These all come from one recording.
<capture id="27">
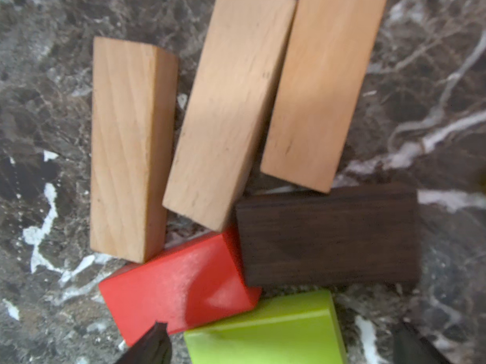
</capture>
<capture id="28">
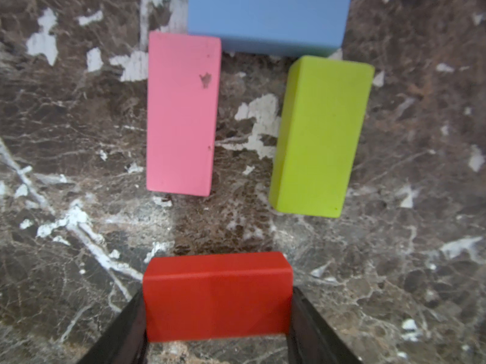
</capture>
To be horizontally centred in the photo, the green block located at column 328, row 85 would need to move left.
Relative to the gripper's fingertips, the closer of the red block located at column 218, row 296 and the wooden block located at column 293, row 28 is the red block.
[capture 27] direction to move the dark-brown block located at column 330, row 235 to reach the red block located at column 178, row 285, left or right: left
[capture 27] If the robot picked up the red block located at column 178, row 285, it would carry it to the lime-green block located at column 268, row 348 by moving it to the right in the frame.
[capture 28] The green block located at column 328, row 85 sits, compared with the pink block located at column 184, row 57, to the right in the photo.
